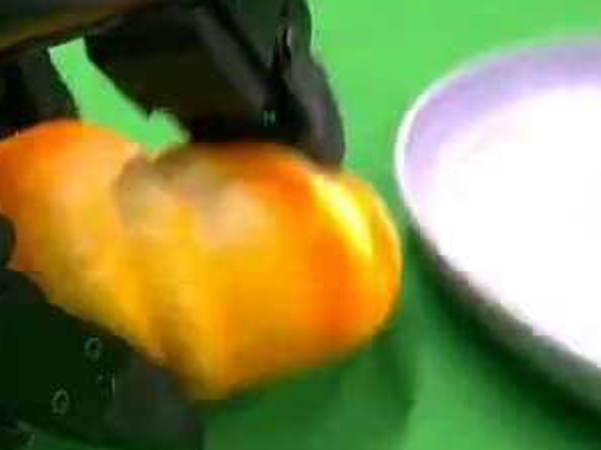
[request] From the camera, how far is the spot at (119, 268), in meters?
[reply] 0.130
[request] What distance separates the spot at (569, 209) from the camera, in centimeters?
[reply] 23.5
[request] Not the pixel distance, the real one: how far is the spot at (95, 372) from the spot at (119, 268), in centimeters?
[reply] 2.4
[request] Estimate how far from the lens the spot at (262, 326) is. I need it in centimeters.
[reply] 14.1
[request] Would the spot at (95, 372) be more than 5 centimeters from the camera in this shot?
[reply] Yes
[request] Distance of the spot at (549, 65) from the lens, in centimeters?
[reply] 28.5
